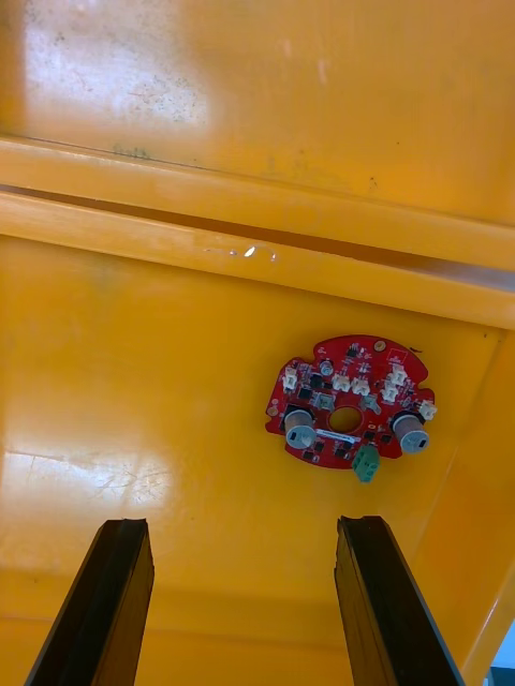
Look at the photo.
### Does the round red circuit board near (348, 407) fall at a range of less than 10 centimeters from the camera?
no

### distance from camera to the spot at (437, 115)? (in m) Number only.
0.202

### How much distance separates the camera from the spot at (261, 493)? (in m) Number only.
0.265

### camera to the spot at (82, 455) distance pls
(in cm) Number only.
25.2

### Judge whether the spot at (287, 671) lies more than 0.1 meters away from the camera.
yes

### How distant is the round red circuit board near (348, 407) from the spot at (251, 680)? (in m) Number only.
0.211

